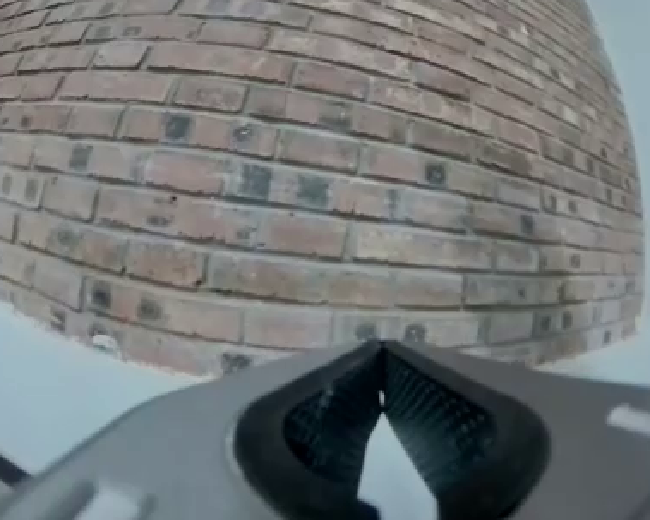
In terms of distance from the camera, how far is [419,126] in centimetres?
33.4

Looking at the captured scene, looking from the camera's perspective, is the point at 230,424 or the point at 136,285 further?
the point at 136,285

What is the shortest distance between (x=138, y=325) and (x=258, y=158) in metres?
0.266

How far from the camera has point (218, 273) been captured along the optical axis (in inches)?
12.50

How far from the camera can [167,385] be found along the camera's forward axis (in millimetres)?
309

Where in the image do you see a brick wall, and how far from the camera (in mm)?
(275,124), 315 mm

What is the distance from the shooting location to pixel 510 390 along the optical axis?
2.48 inches

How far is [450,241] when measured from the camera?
1.135 ft

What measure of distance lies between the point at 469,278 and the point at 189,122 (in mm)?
455

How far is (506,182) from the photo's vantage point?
0.353m

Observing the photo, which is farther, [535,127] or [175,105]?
[535,127]

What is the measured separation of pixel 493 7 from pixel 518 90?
0.246 meters

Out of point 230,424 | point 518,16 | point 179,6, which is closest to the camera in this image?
point 230,424

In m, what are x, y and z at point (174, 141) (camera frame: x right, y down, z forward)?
(-0.205, -0.148, 0.302)

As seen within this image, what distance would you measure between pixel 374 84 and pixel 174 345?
455 mm

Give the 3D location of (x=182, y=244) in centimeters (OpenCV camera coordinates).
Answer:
(-17.8, -1.5, 31.1)

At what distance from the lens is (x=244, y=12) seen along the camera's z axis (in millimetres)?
297

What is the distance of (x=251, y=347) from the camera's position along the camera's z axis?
0.326 m
